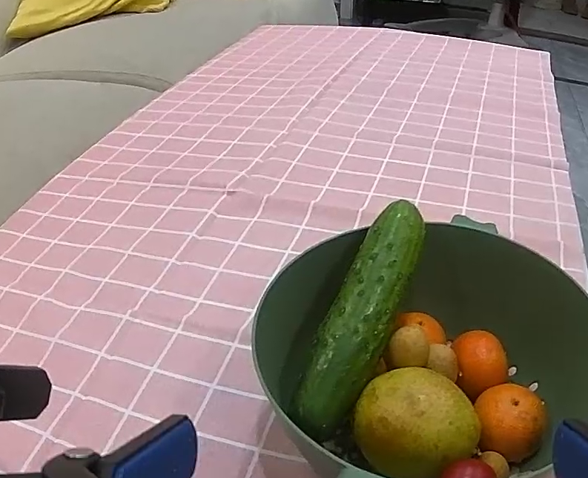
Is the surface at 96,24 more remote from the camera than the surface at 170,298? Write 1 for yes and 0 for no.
1
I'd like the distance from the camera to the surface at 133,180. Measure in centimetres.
Roughly 60.1 centimetres.
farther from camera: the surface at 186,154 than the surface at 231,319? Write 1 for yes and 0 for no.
1
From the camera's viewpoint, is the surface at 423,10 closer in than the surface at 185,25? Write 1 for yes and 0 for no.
0
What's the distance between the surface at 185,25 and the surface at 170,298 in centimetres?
Roughly 92.3 centimetres.
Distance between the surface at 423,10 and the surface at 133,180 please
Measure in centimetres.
Roughly 246.2 centimetres.
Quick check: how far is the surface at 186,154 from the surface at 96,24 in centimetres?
Roughly 80.8 centimetres.
